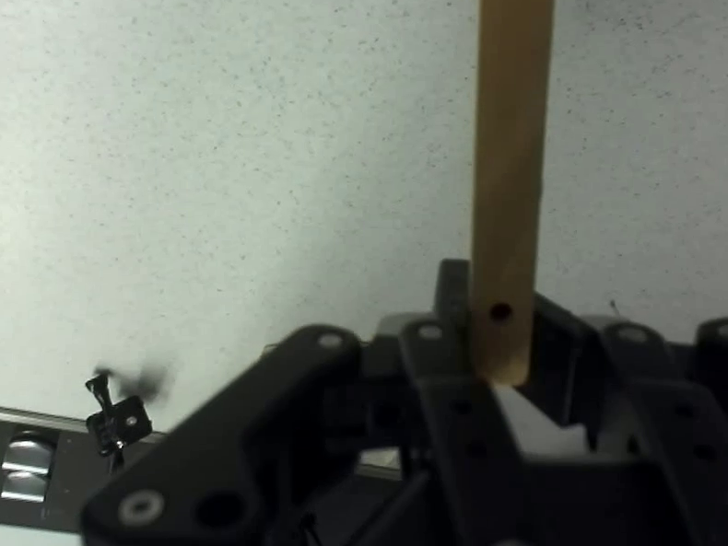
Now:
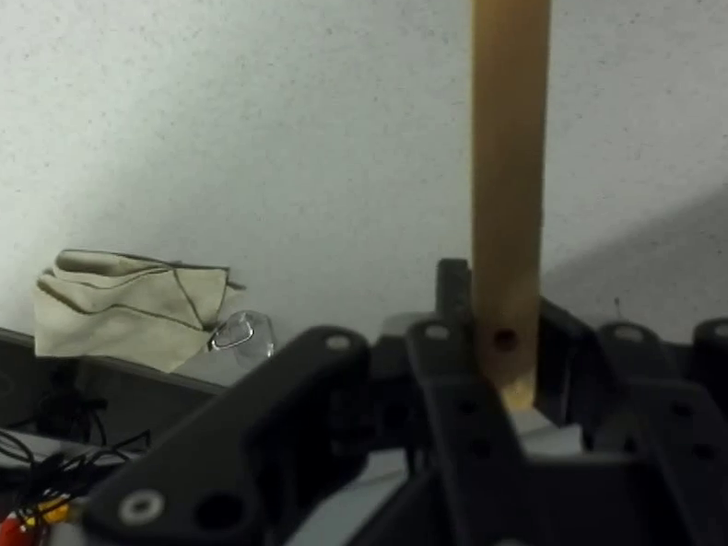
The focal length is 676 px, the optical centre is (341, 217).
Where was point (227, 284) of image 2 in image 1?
hidden
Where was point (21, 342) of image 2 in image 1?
hidden
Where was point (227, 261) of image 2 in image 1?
hidden
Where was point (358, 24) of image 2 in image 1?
hidden
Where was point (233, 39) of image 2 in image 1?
[409, 81]
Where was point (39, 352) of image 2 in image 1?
hidden
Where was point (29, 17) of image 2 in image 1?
[214, 108]
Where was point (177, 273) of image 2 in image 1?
hidden
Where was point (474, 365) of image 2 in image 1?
on the gripper
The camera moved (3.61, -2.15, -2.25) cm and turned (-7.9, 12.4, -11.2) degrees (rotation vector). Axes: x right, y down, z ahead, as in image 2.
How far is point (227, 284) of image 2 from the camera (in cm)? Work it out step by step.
Same point in image 1: hidden, so can't triangulate
Estimated depth ≈ 57.2 cm
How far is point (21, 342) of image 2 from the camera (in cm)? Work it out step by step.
Same point in image 1: hidden, so can't triangulate
Estimated depth ≈ 67.0 cm
